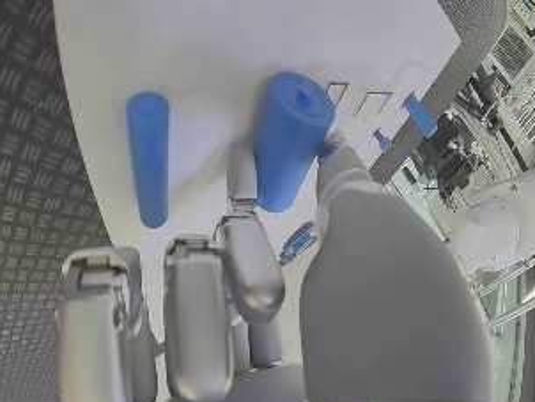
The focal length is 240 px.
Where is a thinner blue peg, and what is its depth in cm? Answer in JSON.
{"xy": [146, 156], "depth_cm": 7.1}
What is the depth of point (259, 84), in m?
0.10
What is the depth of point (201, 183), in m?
0.13
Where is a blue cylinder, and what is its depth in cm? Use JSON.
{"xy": [289, 140], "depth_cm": 10.7}
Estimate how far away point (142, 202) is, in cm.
8.7
